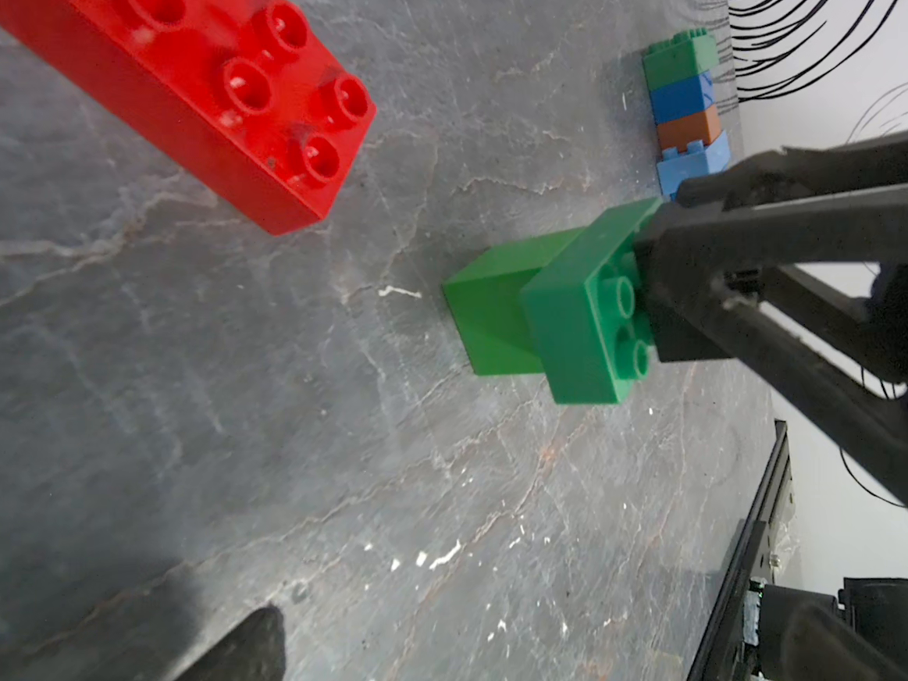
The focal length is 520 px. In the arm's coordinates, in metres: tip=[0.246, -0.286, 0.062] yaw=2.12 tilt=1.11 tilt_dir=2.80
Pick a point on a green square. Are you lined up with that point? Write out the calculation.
Green square: pixel (487, 319)
Where the gripper would land if lowered vertically: (335, 576)
Gap right in the image ~ 0.040 m
Gap up in the image ~ 0.062 m
Image right, in the arm's axes = (cos(yaw), sin(yaw)) = (cos(2.12), sin(2.12)) = (-0.522, 0.853)
Image up, in the arm's axes = (-sin(yaw), cos(yaw)) = (-0.853, -0.522)
Move = gap right * image right + gap up * image up = 0.040 * (-0.522, 0.853) + 0.062 * (-0.853, -0.522) = (-0.074, 0.002) m
Target = tip + move = (0.246, -0.286) + (-0.074, 0.002) = (0.172, -0.284) m
Length of the move = sqrt((-0.074)**2 + 0.002**2) = 0.074 m
Lined up (within 0.02 m)? 0.074 >= 0.02, so no
